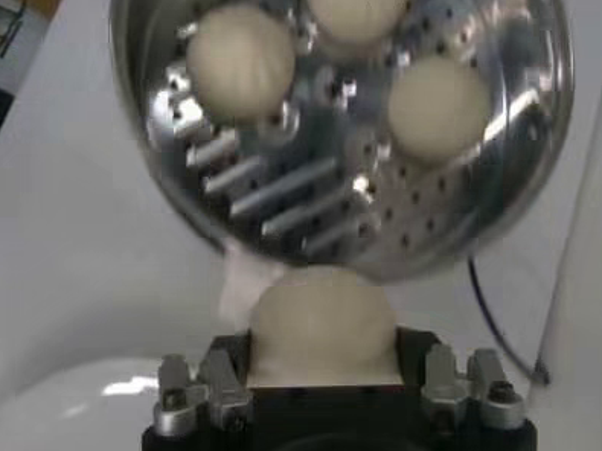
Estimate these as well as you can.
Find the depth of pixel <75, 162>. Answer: 49.8cm
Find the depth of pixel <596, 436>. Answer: 52.0cm
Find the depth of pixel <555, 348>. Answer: 53.1cm
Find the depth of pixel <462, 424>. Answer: 14.8cm
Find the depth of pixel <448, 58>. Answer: 36.4cm
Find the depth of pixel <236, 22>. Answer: 33.5cm
